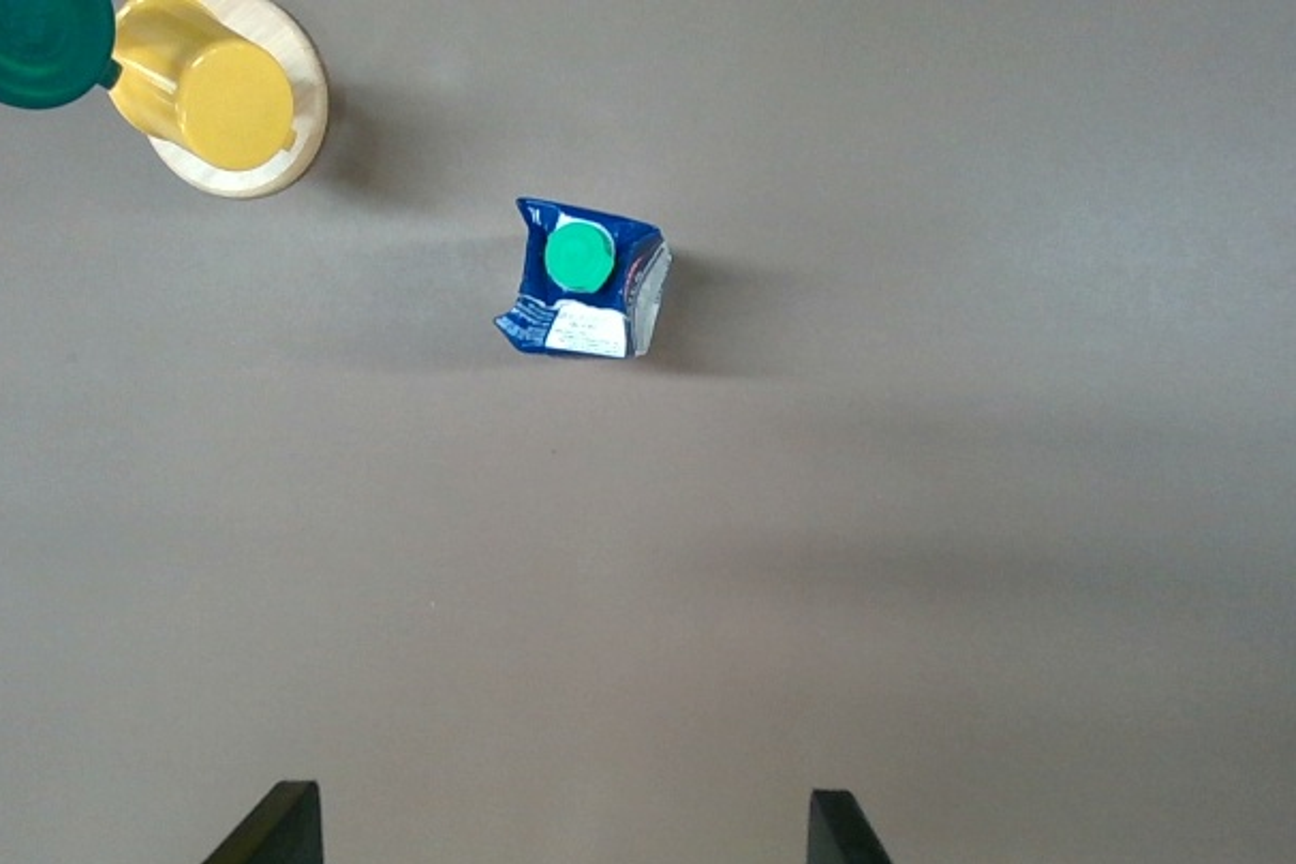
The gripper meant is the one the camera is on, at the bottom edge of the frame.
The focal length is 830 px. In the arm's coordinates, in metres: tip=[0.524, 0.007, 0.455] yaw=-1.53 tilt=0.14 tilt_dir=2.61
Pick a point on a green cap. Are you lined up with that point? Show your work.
Green cap: at (580, 251)
Going straight down, the gripper lands at: (652, 479)
Offset right in the picture: about -0.024 m
Offset up in the picture: about 0.139 m
Picture right, in the arm's axes = (cos(yaw), sin(yaw)) = (cos(-1.53), sin(-1.53)) = (0.041, -0.999)
Picture up, in the arm's axes = (-sin(yaw), cos(yaw)) = (0.999, 0.041)
Move = offset right * picture right + offset up * picture up = -0.024 * (0.041, -0.999) + 0.139 * (0.999, 0.041) = (0.138, 0.030) m
New position = tip + move = (0.524, 0.007) + (0.138, 0.030) = (0.662, 0.037) m
Length of the move = sqrt(0.138^2 + 0.030^2) = 0.141 m
Lined up (within 0.02 m)? 0.141 >= 0.02, so no
